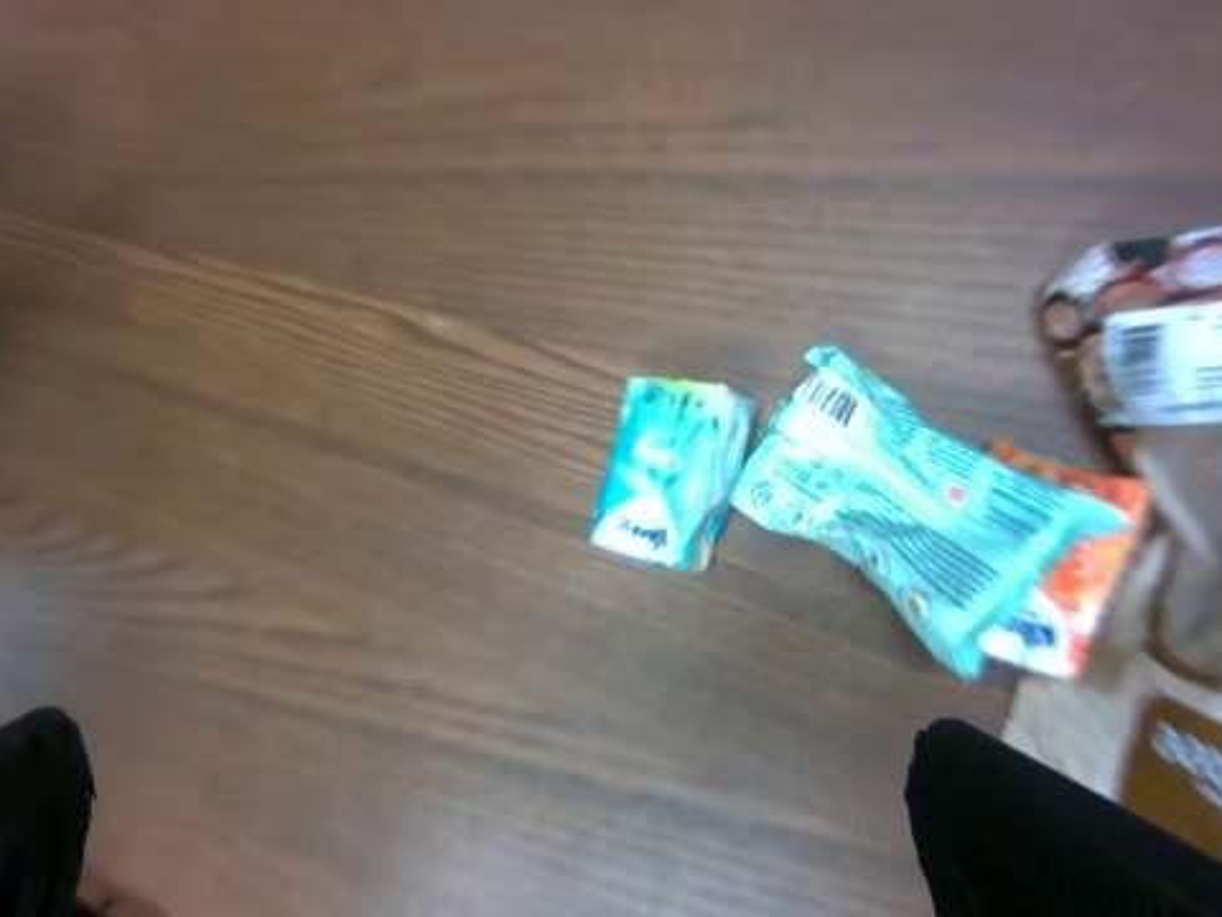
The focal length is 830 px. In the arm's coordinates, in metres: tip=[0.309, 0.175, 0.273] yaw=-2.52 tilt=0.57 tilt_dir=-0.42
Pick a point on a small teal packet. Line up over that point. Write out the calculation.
Small teal packet: pixel (686, 419)
Going straight down, the gripper lands at: (719, 573)
Offset right in the image: about -0.010 m
Offset up in the image: about 0.064 m
Image right, in the arm's axes = (cos(yaw), sin(yaw)) = (cos(-2.52), sin(-2.52)) = (-0.813, -0.582)
Image up, in the arm's axes = (-sin(yaw), cos(yaw)) = (0.582, -0.813)
Move = offset right * image right + offset up * image up = -0.010 * (-0.813, -0.582) + 0.064 * (0.582, -0.813) = (0.045, -0.046) m
New position = tip + move = (0.309, 0.175) + (0.045, -0.046) = (0.354, 0.129) m
Length of the move = sqrt(0.045^2 + (-0.046)^2) = 0.064 m
Lined up before the move (within 0.02 m)? 0.064 >= 0.02, so no
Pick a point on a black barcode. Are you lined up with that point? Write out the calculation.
Black barcode: pixel (1139, 334)
Going straight down, the gripper lands at: (719, 573)
Offset right in the image: about 0.142 m
Offset up in the image: about 0.087 m
Image right, in the arm's axes = (cos(yaw), sin(yaw)) = (cos(-2.52), sin(-2.52)) = (-0.813, -0.582)
Image up, in the arm's axes = (-sin(yaw), cos(yaw)) = (0.582, -0.813)
Move = offset right * image right + offset up * image up = 0.142 * (-0.813, -0.582) + 0.087 * (0.582, -0.813) = (-0.065, -0.153) m
New position = tip + move = (0.309, 0.175) + (-0.065, -0.153) = (0.244, 0.022) m
Length of the move = sqrt((-0.065)^2 + (-0.153)^2) = 0.166 m
Lined up (within 0.02 m)? 0.166 >= 0.02, so no
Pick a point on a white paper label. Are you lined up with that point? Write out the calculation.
White paper label: pixel (1195, 355)
Going straight down, the gripper lands at: (719, 573)
Offset right in the image: about 0.151 m
Offset up in the image: about 0.077 m
Image right, in the arm's axes = (cos(yaw), sin(yaw)) = (cos(-2.52), sin(-2.52)) = (-0.813, -0.582)
Image up, in the arm's axes = (-sin(yaw), cos(yaw)) = (0.582, -0.813)
Move = offset right * image right + offset up * image up = 0.151 * (-0.813, -0.582) + 0.077 * (0.582, -0.813) = (-0.078, -0.150) m
New position = tip + move = (0.309, 0.175) + (-0.078, -0.150) = (0.231, 0.025) m
Length of the move = sqrt((-0.078)^2 + (-0.150)^2) = 0.169 m
Lined up (within 0.02 m)? 0.169 >= 0.02, so no
